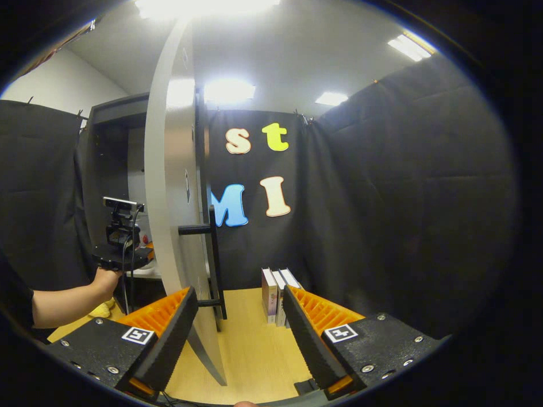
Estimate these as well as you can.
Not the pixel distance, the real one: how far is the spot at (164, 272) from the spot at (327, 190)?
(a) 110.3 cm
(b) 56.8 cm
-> (a) 110.3 cm
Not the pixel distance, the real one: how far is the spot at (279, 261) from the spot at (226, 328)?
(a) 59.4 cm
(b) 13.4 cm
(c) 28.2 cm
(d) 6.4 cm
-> (a) 59.4 cm
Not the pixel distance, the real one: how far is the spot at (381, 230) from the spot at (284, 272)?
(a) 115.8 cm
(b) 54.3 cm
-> (b) 54.3 cm
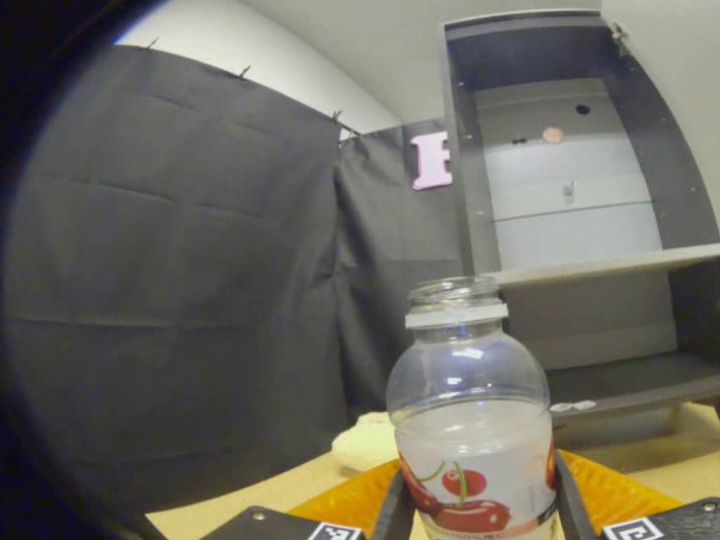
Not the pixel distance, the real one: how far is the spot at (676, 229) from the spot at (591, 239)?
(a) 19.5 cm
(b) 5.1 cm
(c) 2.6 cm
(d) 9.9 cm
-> (a) 19.5 cm
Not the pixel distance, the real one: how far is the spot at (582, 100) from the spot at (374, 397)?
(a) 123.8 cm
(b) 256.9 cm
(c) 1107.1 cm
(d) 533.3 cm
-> (a) 123.8 cm
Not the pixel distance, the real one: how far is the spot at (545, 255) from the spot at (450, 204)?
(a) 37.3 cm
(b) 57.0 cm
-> (b) 57.0 cm
